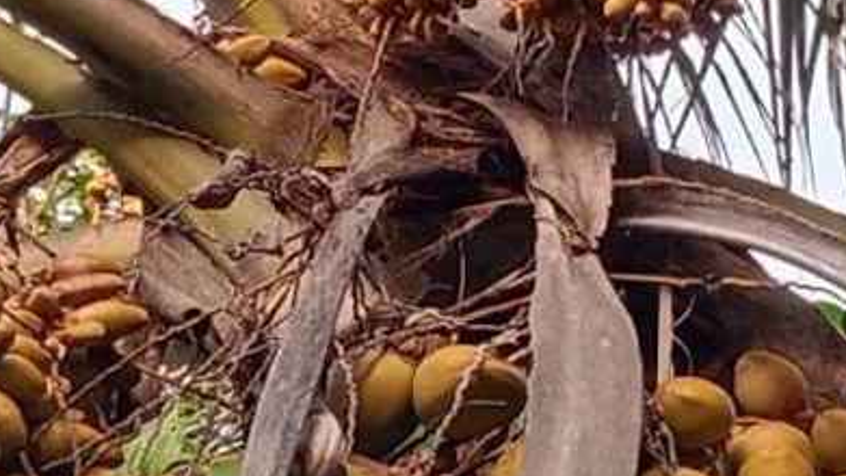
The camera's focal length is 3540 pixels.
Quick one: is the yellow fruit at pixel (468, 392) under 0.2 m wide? Yes
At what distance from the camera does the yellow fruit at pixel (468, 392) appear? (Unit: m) Around 2.81 m
